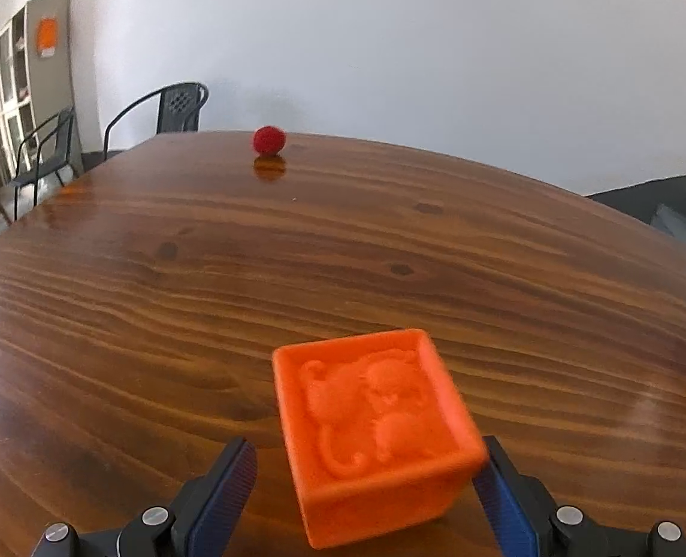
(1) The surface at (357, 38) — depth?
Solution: 142.6 cm
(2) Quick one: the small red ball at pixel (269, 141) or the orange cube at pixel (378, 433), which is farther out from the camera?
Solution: The small red ball
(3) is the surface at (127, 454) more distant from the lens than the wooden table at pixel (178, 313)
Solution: Nope
